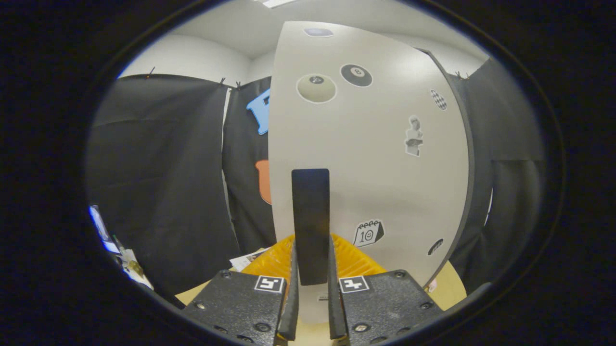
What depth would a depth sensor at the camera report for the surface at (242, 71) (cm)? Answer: 147.7 cm
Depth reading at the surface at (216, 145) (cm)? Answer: 94.9 cm
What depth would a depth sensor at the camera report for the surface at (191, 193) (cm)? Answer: 78.6 cm
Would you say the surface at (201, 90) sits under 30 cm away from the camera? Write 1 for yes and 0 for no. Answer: 0
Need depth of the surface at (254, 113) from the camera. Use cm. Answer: 95.4 cm
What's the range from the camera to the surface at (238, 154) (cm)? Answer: 99.3 cm
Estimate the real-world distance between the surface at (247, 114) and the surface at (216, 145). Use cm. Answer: 33.5 cm
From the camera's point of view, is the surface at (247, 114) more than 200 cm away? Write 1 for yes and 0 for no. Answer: 0
